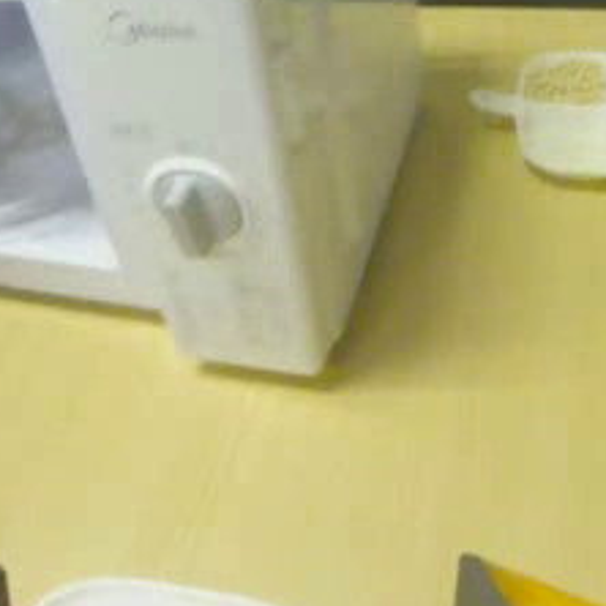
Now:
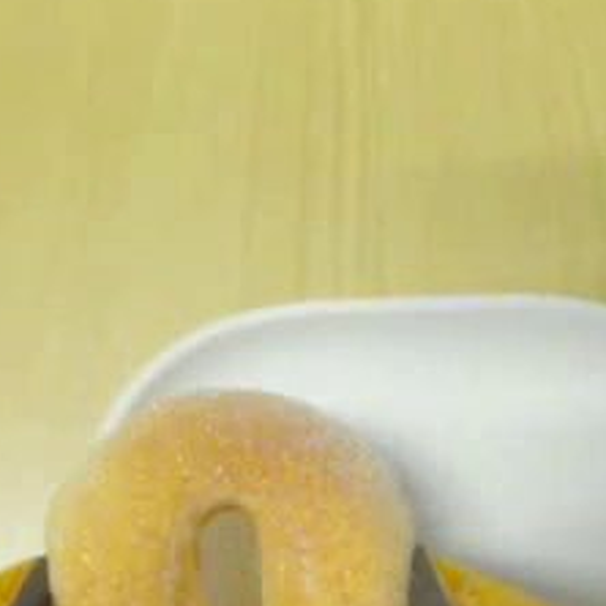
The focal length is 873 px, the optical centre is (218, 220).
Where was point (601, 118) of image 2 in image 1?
[341, 518]
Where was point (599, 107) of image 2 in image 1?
[343, 511]
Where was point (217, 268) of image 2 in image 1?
[108, 559]
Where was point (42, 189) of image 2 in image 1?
[40, 500]
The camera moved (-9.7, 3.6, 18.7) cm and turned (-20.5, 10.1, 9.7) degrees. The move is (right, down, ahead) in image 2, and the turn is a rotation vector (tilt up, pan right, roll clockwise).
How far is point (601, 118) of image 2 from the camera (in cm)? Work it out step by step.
Match in image 1: (341, 518)
Lens distortion: too large to triangulate
Depth ≈ 20.5 cm
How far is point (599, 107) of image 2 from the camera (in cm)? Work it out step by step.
Match in image 1: (343, 511)
Lens distortion: too large to triangulate
Depth ≈ 20.7 cm
